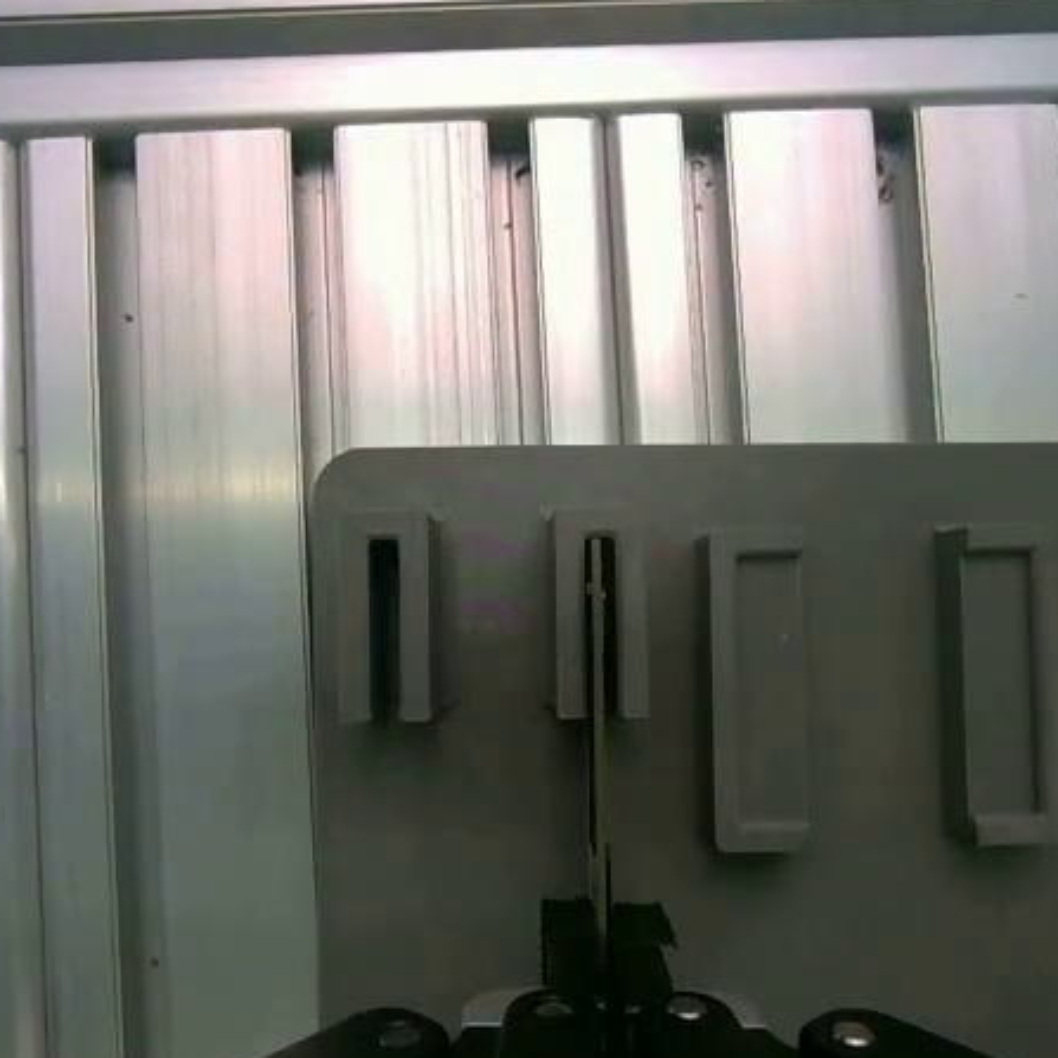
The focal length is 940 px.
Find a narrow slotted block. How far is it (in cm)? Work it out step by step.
Position in the image: (997, 581)
Edges: (996, 525), (1006, 842)
Apparent span = sqrt((1006 - 996)^2 + (842 - 525)^2) = 317 px
Physical span ≈ 5.7 cm
Depth = focal length * physical span / apparent span = 940 * 5.7 / 317 = 16.9 cm
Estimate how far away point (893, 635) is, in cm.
17.8
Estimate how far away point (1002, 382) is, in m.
0.189
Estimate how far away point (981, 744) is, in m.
0.171
